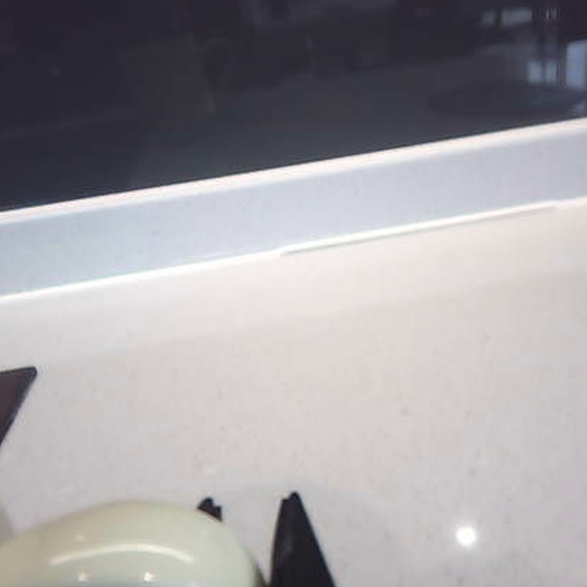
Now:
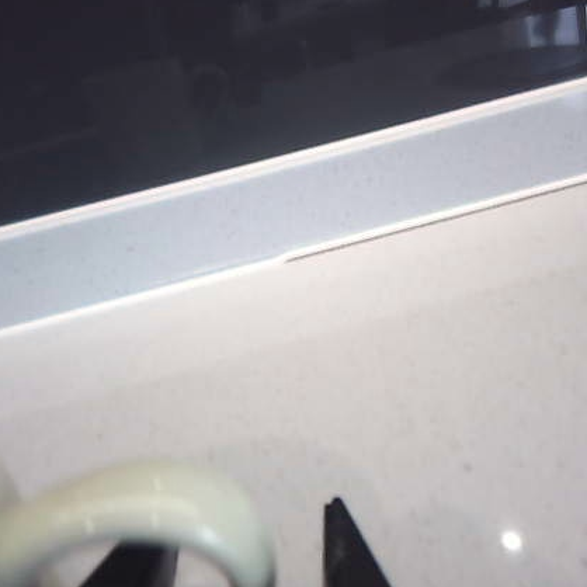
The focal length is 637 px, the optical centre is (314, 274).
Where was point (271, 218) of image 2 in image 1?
[272, 217]
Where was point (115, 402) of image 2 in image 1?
[140, 353]
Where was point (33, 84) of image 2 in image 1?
[84, 90]
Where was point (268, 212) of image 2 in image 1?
[270, 212]
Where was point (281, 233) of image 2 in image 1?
[279, 230]
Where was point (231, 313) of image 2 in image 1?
[233, 292]
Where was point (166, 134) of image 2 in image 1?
[190, 139]
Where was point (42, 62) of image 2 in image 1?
[94, 72]
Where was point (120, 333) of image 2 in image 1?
[140, 301]
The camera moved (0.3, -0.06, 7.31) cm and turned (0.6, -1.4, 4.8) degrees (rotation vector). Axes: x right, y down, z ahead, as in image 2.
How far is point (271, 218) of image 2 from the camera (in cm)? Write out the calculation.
In image 1: (272, 217)
Lens distortion: small
Without the rotation = (272, 217) rotated by (-0.6, 1.4, -4.8) degrees = (283, 227)
Shift in x = 283 − 271 = 12 px
Pixels from centre = 283 − 314 = -31 px
Depth = (focal length × move right − pixels from centre × move ahead) ÷ shift = (637 × 0.3 − (-31) × 7.31) ÷ 12 = (191.1 − (-226.61)) ÷ 12 = 417.71 ÷ 12 = 34.8 cm
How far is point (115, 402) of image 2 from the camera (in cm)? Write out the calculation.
In image 1: (140, 353)
Lens distortion: small
Without the rotation = (140, 353) rotated by (-0.6, 1.4, -4.8) degrees = (164, 373)
Shift in x = 164 − 115 = 49 px
Pixels from centre = 164 − 314 = -150 px
Depth = (focal length × move right − pixels from centre × move ahead) ÷ shift = (637 × 0.3 − (-150) × 7.31) ÷ 49 = (191.1 − (-1096.5)) ÷ 49 = 1287.6 ÷ 49 = 26.3 cm
